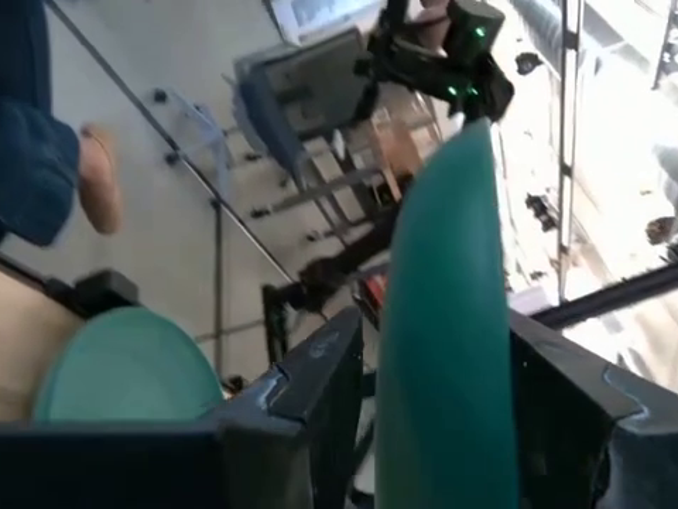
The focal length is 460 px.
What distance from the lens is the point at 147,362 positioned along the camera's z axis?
52.8 centimetres

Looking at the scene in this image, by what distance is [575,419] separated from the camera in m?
0.064

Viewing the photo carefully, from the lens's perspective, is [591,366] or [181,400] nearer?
[591,366]

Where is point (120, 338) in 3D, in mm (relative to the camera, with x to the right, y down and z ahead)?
(-226, 87, 496)

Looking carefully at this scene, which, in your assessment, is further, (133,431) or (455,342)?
(455,342)

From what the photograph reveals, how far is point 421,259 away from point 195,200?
2.695 metres

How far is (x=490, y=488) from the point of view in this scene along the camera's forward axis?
6.9 centimetres

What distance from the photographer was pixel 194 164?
2.711m

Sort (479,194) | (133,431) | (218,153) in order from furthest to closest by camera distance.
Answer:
(218,153), (479,194), (133,431)

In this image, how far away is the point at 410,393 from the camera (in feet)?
0.255

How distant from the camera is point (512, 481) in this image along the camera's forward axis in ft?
0.228

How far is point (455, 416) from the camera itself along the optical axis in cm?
7.3

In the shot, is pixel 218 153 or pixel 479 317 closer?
pixel 479 317

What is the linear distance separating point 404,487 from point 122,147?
236.7cm

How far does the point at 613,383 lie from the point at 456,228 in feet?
0.114

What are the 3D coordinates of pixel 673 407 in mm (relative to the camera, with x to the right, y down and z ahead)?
(44, 20, 57)

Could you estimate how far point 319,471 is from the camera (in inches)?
2.82

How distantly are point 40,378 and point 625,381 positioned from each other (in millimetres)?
481

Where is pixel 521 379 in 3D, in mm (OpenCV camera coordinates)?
(33, 23, 81)

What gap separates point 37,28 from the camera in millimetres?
729

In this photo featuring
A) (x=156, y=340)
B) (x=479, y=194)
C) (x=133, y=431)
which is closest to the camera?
(x=133, y=431)

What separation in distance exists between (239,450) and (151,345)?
1.753 feet
